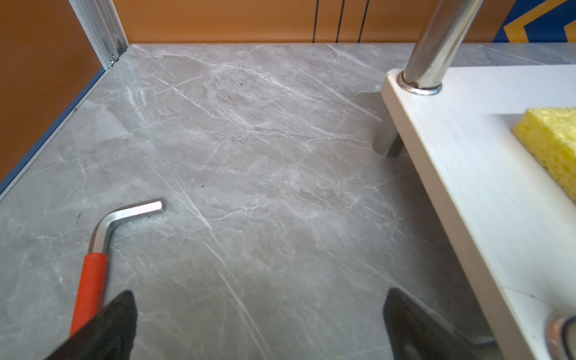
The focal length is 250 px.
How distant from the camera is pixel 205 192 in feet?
0.688

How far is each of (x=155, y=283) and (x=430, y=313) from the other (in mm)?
174

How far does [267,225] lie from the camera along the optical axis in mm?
196

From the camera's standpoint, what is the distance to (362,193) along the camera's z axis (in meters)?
0.218

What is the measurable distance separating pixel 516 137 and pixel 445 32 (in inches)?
2.84

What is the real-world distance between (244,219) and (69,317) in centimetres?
12.3

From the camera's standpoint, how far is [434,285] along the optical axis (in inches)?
7.04

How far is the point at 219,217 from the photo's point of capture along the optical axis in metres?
0.198

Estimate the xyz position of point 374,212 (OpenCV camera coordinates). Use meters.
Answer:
(0.065, 0.023, 0.207)

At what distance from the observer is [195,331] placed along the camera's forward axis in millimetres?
153

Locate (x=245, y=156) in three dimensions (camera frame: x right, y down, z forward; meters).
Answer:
(-0.041, -0.022, 0.235)

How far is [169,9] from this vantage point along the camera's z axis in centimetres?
36.6

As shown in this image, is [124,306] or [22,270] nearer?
[124,306]

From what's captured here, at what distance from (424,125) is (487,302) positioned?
0.309 feet

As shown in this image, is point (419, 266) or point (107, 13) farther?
point (107, 13)

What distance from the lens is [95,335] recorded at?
0.225ft

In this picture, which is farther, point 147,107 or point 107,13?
point 107,13
